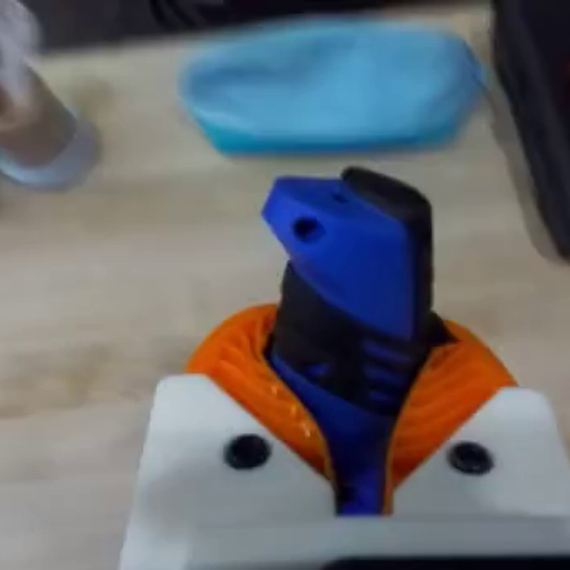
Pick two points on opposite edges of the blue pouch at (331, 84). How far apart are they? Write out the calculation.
Actual span ≈ 23.8 cm
Edges: (180, 92), (482, 78)
Span in pixels = √((482 − 180)² + (92 − 78)²) = 302 px
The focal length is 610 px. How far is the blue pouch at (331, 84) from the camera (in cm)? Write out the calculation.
Depth = focal length × actual span ÷ span in pixels = 610 × 23.8 ÷ 302 = 48.1 cm
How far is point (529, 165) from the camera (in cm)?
50.8
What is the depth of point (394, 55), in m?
0.448
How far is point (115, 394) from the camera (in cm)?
44.5
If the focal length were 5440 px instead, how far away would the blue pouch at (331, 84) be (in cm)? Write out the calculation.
Depth = focal length × actual span ÷ span in pixels = 5440 × 23.8 ÷ 302 = 428.7 cm
